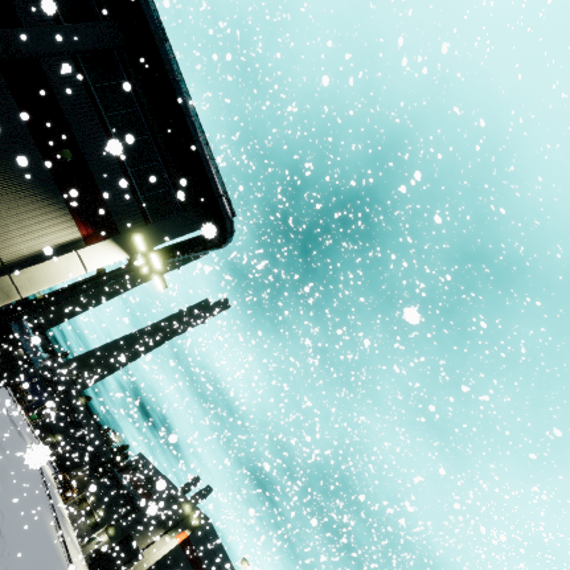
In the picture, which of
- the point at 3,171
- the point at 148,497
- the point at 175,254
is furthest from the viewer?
the point at 148,497

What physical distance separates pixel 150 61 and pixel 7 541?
874 inches

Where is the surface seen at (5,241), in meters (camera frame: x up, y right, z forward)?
(1.58, -10.46, 15.91)

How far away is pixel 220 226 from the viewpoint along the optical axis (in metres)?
19.8

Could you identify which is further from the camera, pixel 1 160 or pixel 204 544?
pixel 204 544

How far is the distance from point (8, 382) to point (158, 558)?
21818mm

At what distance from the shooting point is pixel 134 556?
35.6 metres

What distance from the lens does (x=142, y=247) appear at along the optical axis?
17.9m

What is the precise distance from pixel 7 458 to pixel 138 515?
18400 mm

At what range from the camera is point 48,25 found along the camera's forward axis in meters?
17.1

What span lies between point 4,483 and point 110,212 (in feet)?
64.9

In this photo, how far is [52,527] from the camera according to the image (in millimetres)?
33384

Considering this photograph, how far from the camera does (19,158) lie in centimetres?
571

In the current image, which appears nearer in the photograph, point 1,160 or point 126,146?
point 1,160

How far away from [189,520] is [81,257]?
34303 mm

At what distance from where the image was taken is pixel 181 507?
43.2m

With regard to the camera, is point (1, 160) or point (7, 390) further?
point (7, 390)

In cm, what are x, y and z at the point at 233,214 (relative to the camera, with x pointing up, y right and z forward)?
(338, -262, 2127)

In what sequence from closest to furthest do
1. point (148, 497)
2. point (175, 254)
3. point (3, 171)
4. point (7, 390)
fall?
point (3, 171) → point (175, 254) → point (148, 497) → point (7, 390)

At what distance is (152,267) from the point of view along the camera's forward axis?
18051mm

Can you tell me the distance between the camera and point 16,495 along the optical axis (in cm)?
2668

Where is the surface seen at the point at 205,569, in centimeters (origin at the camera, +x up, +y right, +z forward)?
(-2813, -800, 3932)

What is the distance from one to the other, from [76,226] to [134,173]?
137 inches
